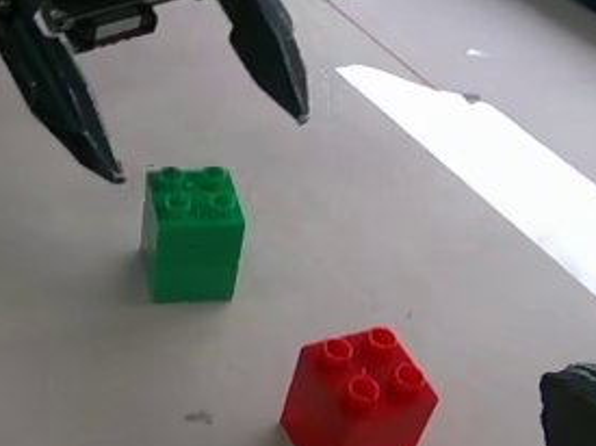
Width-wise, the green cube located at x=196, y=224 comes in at 3.3 centimetres.
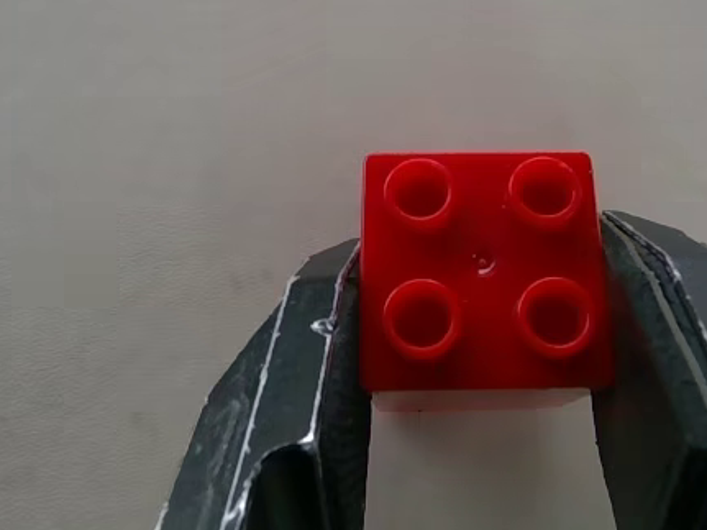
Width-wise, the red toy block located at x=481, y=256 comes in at 3.1 centimetres.
